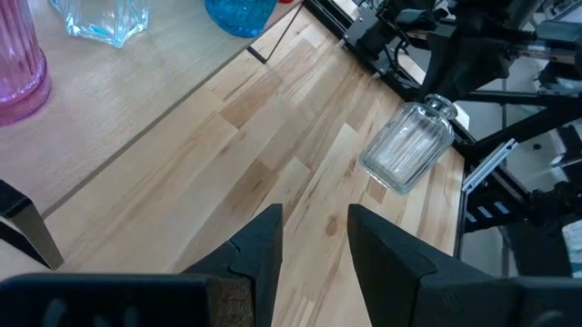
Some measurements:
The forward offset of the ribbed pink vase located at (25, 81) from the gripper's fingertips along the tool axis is 7.1 cm.
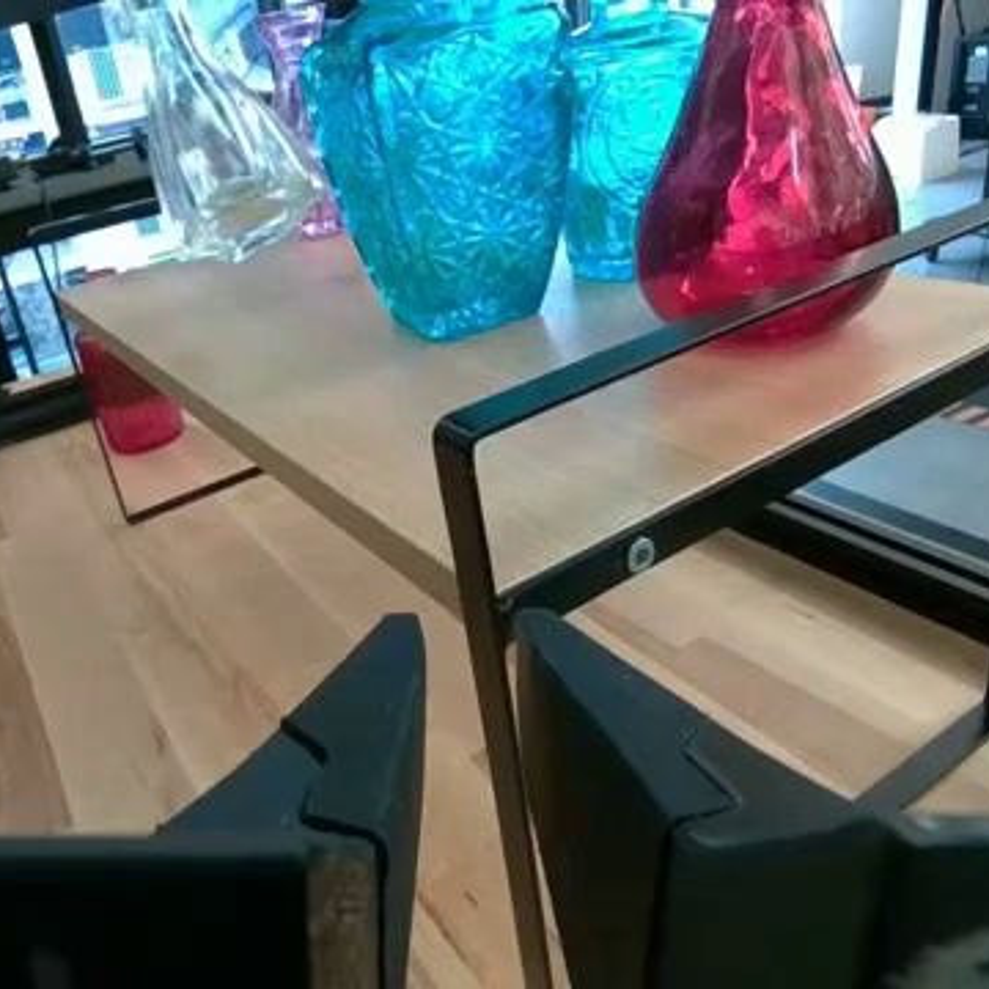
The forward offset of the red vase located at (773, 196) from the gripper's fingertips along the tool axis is 14.4 cm.
